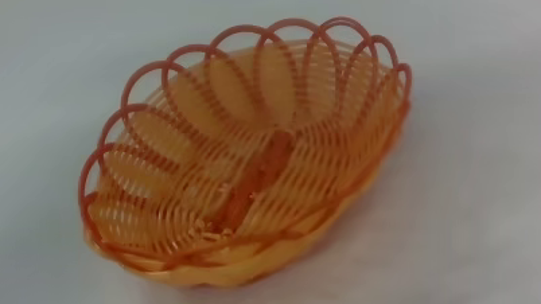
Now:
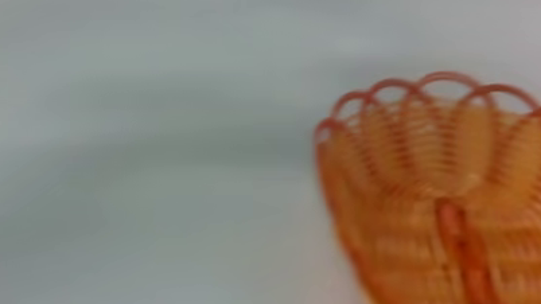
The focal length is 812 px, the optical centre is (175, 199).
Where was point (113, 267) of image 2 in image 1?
[95, 261]
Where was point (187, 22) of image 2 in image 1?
[131, 5]
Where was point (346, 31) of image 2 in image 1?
out of view
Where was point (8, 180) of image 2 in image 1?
out of view
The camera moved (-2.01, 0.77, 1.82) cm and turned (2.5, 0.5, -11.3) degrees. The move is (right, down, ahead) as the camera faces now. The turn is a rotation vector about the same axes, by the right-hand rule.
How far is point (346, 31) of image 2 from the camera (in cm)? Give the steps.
Match in image 1: out of view, so can't triangulate
Depth by eye ≈ 57.3 cm
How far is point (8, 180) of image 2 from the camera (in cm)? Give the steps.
Match in image 1: out of view, so can't triangulate
Depth by eye ≈ 43.1 cm
